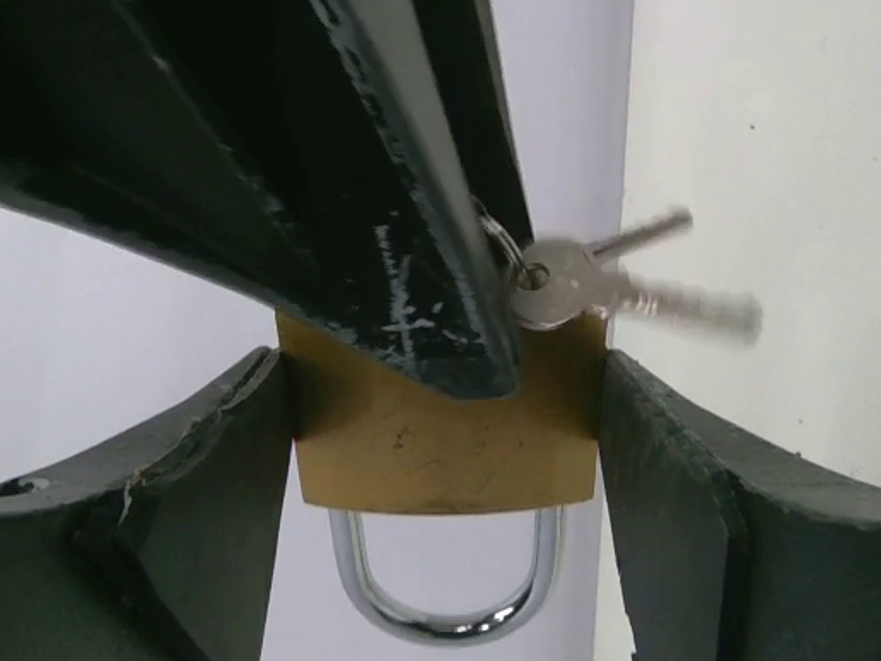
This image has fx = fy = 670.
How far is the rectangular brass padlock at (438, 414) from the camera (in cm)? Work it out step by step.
Real size ≈ 6.2 cm
Edge pixels: (298, 413), (597, 417)
Size in the image = √((597 − 298)² + (417 − 413)²) = 299 px
Depth = focal length × real size ÷ size in the image = 670 × 6.2 ÷ 299 = 13.9 cm
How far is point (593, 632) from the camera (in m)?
0.631
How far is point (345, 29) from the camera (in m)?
0.065
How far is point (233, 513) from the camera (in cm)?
10.0
